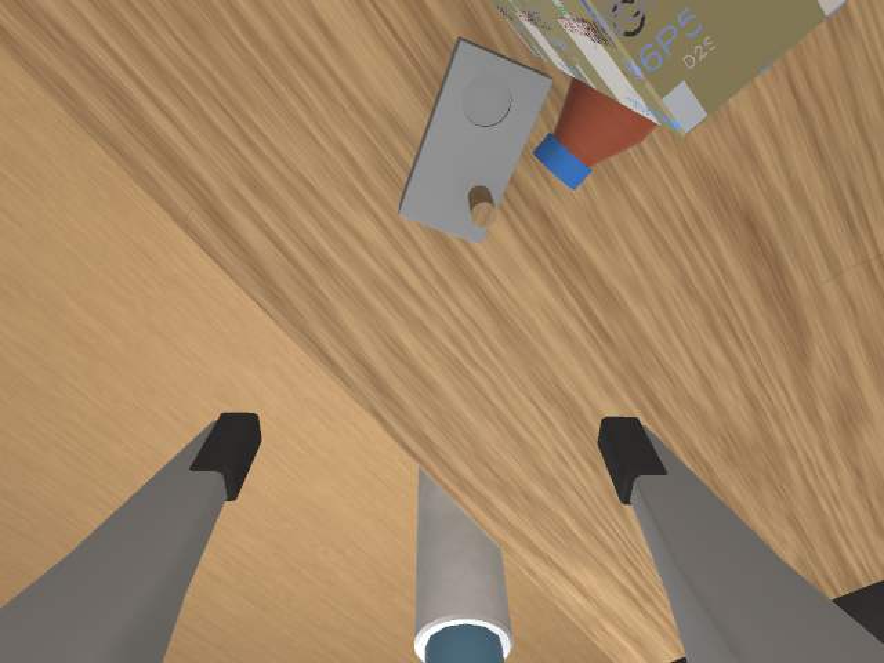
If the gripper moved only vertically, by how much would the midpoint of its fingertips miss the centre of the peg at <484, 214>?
About 3 centimetres.
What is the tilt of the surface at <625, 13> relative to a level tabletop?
About 0 deg.
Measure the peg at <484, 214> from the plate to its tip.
About 3 centimetres.
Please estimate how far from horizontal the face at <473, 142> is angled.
About 0 deg.
